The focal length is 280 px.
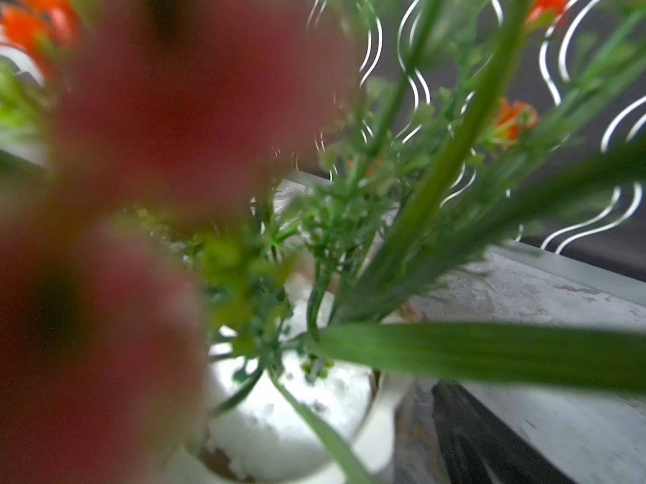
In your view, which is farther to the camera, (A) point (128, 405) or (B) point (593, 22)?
(B) point (593, 22)

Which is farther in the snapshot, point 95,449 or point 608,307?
point 608,307

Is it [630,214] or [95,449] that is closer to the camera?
[95,449]

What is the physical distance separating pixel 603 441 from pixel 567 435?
0.012m

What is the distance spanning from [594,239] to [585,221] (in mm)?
12

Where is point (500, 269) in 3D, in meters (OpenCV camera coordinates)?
(0.111, 0.016, 0.187)

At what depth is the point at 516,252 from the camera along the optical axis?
19.4 cm

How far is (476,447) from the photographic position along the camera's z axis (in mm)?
85

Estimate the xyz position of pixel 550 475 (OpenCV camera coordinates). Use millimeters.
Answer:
(49, 47, 66)

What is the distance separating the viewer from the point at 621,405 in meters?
0.135

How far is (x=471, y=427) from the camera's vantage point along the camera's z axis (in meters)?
0.084

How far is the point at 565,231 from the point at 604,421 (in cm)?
11.6

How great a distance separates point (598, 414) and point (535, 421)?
2.6 centimetres

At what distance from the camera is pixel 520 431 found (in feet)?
0.430

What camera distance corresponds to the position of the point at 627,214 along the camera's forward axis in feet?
0.612

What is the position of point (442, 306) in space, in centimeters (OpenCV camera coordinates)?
(6.9, 3.5, 17.4)

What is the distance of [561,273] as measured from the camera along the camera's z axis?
183mm

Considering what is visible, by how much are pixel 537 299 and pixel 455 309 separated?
4.5 centimetres

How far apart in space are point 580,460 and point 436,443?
0.175ft

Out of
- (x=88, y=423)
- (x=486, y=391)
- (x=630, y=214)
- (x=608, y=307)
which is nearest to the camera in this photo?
(x=88, y=423)

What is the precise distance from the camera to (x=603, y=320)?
0.161m

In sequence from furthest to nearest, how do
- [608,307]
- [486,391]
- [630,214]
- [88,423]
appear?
[630,214], [608,307], [486,391], [88,423]

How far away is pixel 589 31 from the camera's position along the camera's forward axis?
161 millimetres
